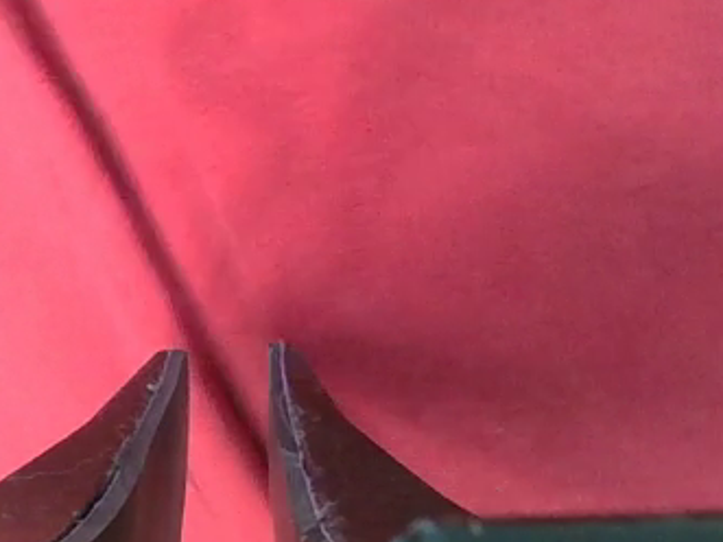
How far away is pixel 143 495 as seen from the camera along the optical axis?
8.6cm

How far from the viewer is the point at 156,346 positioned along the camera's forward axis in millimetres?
175

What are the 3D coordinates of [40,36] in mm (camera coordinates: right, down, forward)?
(-57, -42, 147)

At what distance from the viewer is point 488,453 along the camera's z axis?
15.5cm

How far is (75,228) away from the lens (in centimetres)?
16.9

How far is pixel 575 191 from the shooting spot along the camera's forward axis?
126mm

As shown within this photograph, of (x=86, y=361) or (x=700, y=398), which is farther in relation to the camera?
(x=86, y=361)

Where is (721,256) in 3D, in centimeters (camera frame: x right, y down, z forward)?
(4.8, -0.2, 12.3)

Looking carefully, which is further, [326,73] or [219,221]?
[219,221]

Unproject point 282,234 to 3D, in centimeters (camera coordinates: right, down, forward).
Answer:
(-1.4, -0.6, 14.8)

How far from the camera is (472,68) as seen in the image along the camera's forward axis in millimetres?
122

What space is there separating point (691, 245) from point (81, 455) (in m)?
0.085

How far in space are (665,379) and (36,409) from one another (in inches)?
5.84

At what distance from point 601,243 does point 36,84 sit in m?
0.102

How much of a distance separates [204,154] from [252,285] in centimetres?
2.5

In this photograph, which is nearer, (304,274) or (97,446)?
(97,446)

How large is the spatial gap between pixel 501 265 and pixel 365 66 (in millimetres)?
37

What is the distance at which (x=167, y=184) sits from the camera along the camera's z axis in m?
0.152

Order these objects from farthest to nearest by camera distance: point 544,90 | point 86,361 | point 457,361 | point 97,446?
point 86,361 → point 457,361 → point 544,90 → point 97,446

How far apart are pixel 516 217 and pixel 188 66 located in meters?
0.057

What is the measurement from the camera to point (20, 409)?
0.213 m

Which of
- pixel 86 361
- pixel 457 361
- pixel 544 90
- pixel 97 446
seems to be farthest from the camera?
pixel 86 361

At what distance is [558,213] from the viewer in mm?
128
